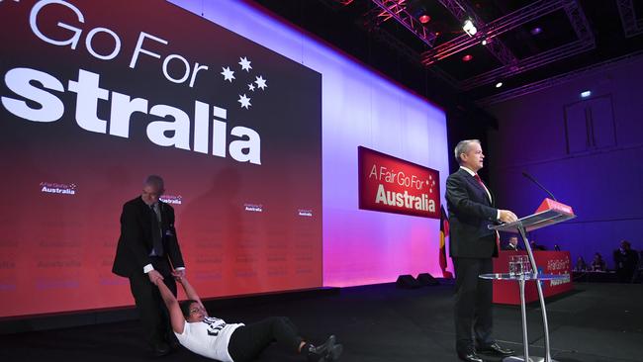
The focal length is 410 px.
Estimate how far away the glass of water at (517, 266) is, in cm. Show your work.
Edges: (516, 255), (516, 275)
Physical size ≈ 9.4 cm
Apparent size = 275 − 255 = 20 px
Depth = focal length × physical size / apparent size = 410 × 9.4 / 20 = 192.7 cm
